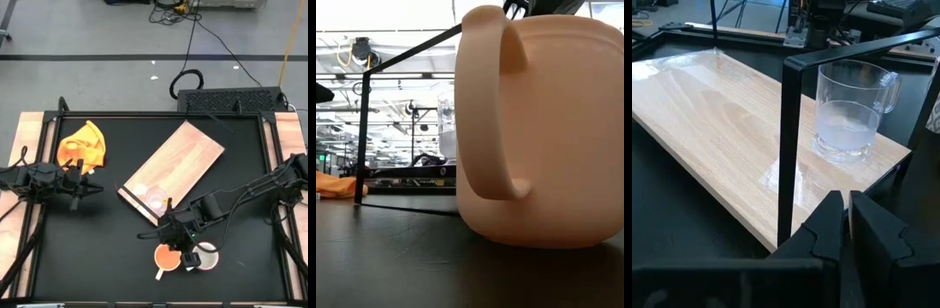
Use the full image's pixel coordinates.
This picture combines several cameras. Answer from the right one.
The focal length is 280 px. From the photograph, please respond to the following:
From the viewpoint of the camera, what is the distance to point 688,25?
75.9 cm

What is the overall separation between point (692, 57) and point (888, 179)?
1.239ft

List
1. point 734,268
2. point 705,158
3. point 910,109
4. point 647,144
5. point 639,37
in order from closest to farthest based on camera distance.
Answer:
1. point 734,268
2. point 705,158
3. point 647,144
4. point 910,109
5. point 639,37

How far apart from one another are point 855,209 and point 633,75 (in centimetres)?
42.1

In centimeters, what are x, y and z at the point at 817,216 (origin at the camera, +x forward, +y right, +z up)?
(8.0, 1.0, -1.8)

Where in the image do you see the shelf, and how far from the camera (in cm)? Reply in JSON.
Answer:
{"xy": [707, 129], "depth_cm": 32.3}

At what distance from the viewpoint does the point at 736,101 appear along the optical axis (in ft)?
1.233

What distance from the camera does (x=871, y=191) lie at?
1.010 feet

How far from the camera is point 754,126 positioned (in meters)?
0.335

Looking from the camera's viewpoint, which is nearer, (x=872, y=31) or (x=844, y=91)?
(x=844, y=91)

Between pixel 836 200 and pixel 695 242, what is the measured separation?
207 millimetres

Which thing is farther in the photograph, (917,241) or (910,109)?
(910,109)

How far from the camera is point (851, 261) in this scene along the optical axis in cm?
24.4

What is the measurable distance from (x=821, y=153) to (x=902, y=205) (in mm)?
111

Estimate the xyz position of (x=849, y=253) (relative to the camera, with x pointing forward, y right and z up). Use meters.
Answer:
(0.250, 0.059, -0.092)

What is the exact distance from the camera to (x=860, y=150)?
0.278 m

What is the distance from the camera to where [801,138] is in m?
0.319

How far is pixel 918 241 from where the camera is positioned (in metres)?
0.062
